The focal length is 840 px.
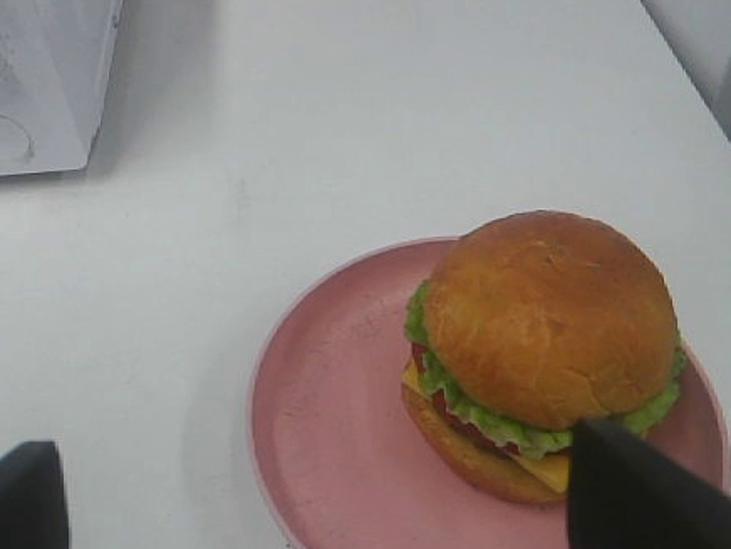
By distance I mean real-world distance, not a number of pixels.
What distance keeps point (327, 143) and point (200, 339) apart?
17.5cm

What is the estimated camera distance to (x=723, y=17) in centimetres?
57.3

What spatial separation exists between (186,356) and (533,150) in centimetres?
26.0

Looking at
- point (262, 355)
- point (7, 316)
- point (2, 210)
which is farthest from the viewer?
point (2, 210)

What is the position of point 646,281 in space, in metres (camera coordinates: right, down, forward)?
(0.111, 0.003, 0.343)

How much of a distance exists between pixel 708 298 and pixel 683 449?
4.44 inches

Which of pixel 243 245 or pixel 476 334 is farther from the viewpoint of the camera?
pixel 243 245

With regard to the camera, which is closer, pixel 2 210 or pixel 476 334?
pixel 476 334

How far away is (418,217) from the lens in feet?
1.66

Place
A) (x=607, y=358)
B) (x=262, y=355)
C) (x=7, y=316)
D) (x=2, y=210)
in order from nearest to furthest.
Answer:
1. (x=607, y=358)
2. (x=262, y=355)
3. (x=7, y=316)
4. (x=2, y=210)

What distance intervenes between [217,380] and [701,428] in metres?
0.23

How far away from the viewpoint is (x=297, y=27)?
2.119ft

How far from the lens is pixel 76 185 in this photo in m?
0.53

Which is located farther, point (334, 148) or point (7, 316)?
point (334, 148)

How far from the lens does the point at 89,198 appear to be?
52.1 centimetres

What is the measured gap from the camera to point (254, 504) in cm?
38.3

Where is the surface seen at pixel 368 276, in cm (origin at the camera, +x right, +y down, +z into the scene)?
(0.1, 0.1, 44.6)

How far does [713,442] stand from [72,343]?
31.7 centimetres

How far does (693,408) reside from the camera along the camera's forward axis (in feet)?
1.27

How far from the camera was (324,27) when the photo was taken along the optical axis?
25.40 inches

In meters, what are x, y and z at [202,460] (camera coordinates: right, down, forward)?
(-0.078, 0.089, 0.398)

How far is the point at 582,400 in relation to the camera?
0.33m
